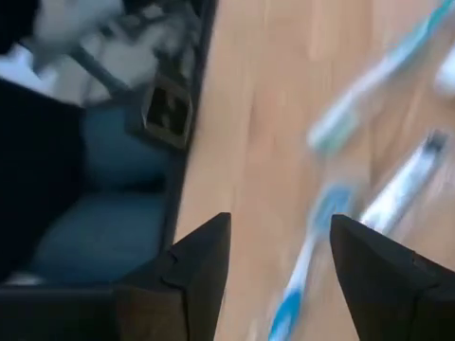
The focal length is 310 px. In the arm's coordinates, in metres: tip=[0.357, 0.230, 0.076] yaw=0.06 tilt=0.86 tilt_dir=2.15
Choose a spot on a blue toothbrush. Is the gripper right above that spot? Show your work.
Blue toothbrush: at (298, 274)
Going straight down, the gripper lands at: (349, 249)
Error right in the picture ≈ -0.032 m
Error up in the picture ≈ -0.013 m
Picture right, in the arm's axes = (cos(yaw), sin(yaw)) = (cos(0.06), sin(0.06)) = (0.998, 0.060)
Picture up, in the arm's axes = (-sin(yaw), cos(yaw)) = (-0.060, 0.998)
Move = error right · picture right + error up · picture up = -0.032 · (0.998, 0.060) + (-0.013) · (-0.060, 0.998) = (-0.031, -0.015) m
Goal = tip + move = (0.357, 0.230) + (-0.031, -0.015) = (0.326, 0.215) m
Distance to move = √((-0.031)² + (-0.015)²) = 0.034 m
Lined up (within 0.02 m)? 0.034 ≥ 0.02, so no
